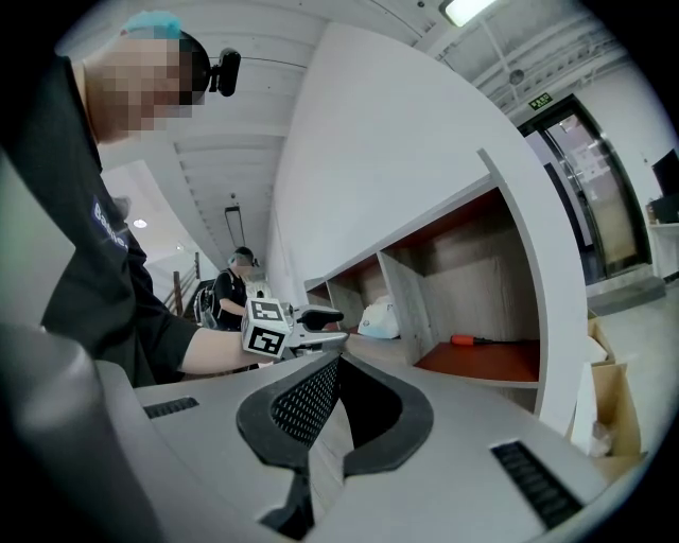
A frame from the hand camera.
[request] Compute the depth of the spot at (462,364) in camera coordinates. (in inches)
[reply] Roughly 9.4 in
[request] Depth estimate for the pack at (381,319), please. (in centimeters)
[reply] Roughly 38.8 cm
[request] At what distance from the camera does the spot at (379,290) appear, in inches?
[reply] Roughly 21.8 in
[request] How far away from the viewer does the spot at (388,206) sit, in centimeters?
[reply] Roughly 46.3 cm
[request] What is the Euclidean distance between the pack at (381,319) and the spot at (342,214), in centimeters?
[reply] Roughly 49.2 cm
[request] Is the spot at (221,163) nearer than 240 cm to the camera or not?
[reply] Yes
